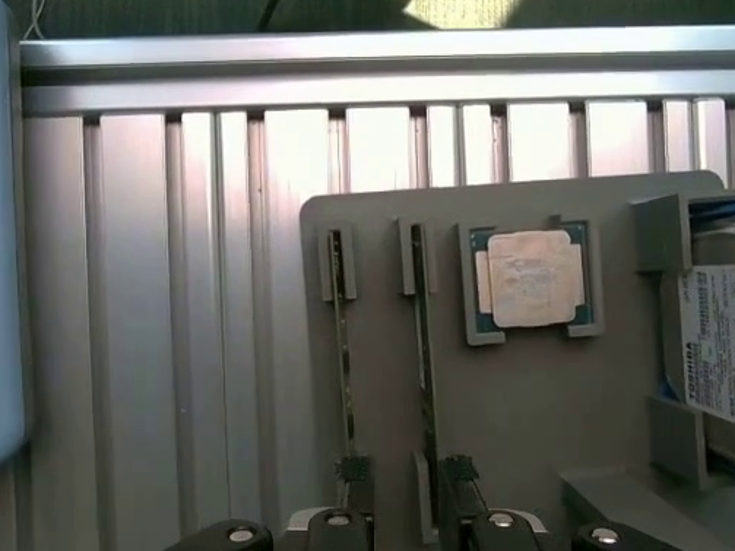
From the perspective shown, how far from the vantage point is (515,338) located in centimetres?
27.4

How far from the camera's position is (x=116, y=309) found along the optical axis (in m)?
0.28

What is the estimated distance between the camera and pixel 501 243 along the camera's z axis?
0.859 ft

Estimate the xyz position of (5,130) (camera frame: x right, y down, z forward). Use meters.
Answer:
(-0.157, -0.063, 0.247)

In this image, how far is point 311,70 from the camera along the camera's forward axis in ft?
0.93

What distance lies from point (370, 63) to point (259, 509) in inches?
8.84

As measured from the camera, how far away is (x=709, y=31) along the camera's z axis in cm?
28.9

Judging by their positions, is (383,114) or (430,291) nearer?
(430,291)

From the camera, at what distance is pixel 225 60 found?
280mm

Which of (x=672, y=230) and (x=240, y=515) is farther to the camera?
(x=240, y=515)

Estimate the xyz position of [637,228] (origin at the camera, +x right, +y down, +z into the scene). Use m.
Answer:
(0.130, -0.022, 0.276)

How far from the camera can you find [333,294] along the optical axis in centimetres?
25.0

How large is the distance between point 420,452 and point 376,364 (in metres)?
0.05

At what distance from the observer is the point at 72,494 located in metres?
0.27

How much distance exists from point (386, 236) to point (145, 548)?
19.1cm

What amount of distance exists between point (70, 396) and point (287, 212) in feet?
0.45

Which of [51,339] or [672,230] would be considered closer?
[672,230]

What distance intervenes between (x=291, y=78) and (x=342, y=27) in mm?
921

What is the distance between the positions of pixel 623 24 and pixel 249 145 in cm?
111.0

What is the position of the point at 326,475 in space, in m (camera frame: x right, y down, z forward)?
(-0.020, 0.096, 0.275)

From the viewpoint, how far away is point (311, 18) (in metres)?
1.12
